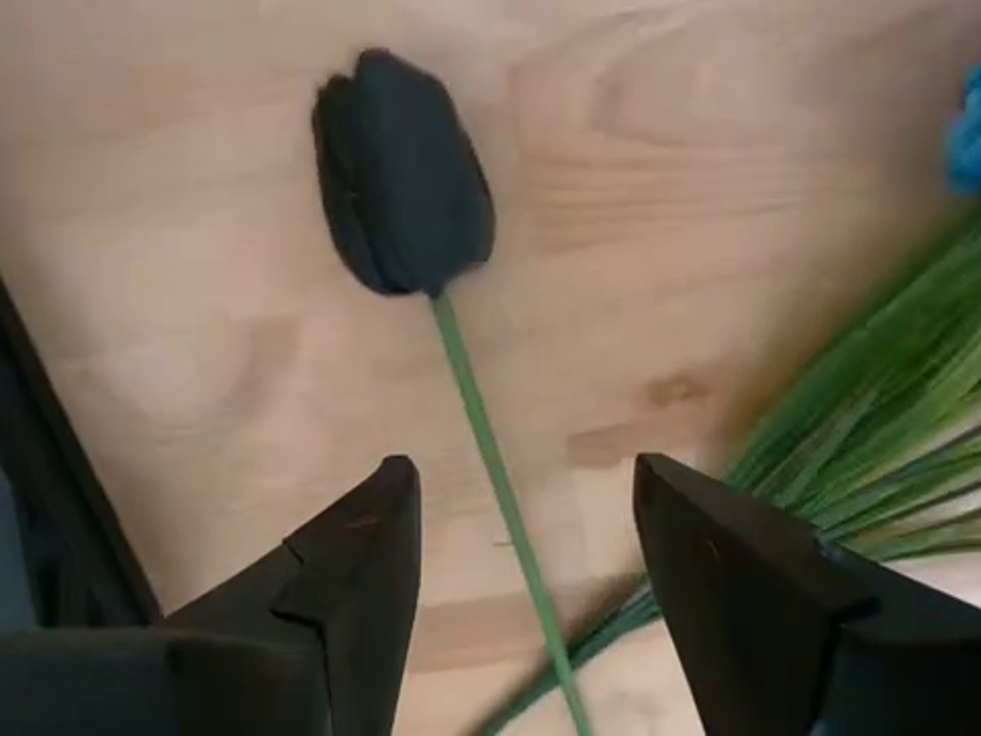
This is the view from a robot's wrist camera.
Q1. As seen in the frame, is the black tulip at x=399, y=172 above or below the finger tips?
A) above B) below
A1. A

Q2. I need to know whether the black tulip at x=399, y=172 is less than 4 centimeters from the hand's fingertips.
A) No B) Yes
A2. A

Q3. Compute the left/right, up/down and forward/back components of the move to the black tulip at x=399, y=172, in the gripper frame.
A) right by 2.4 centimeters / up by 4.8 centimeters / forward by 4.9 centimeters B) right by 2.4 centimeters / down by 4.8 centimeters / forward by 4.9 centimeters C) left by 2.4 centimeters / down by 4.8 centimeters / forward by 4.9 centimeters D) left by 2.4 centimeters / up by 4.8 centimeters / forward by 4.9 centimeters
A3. D

